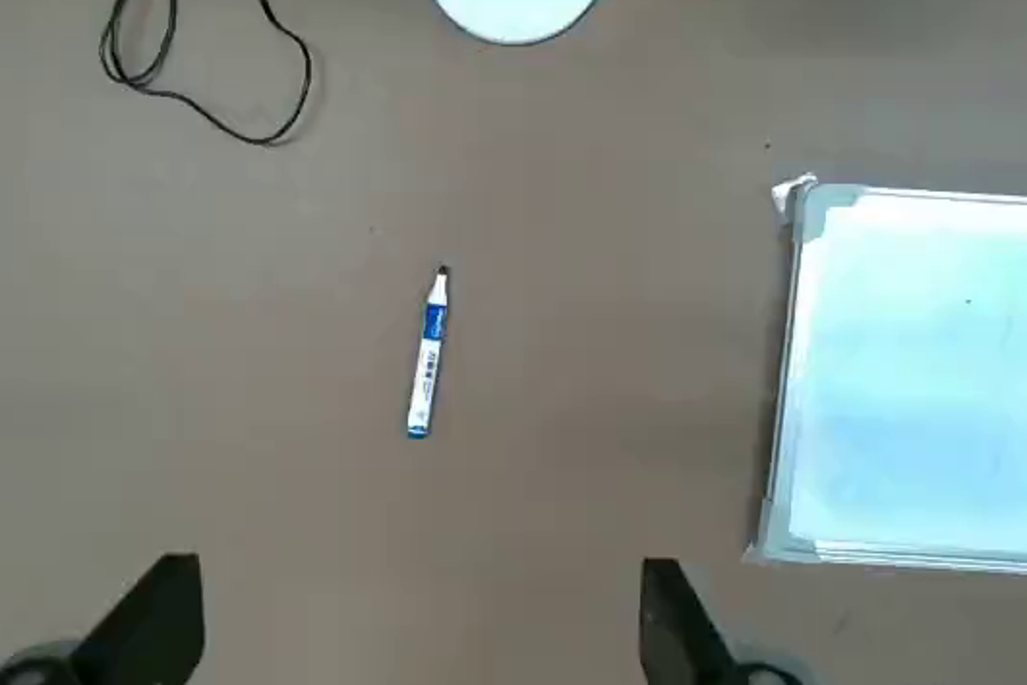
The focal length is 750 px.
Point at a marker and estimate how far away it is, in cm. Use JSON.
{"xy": [438, 300], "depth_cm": 58.3}
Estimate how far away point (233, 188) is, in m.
0.589
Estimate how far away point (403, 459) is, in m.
0.606
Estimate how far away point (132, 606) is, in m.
0.117
